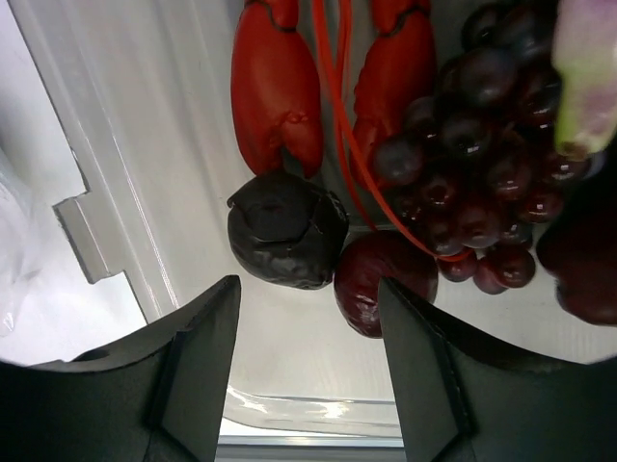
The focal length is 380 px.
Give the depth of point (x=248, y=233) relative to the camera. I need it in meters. Approximately 0.175 meters.
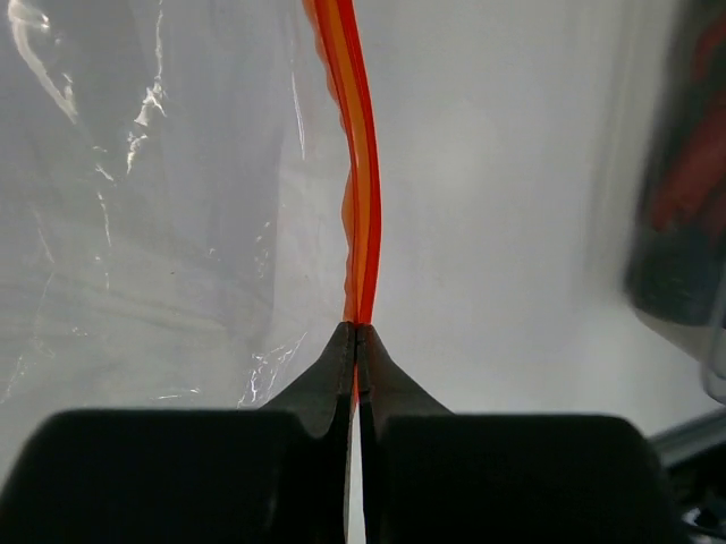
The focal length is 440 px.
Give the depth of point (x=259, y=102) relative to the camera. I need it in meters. Approximately 0.213 meters.
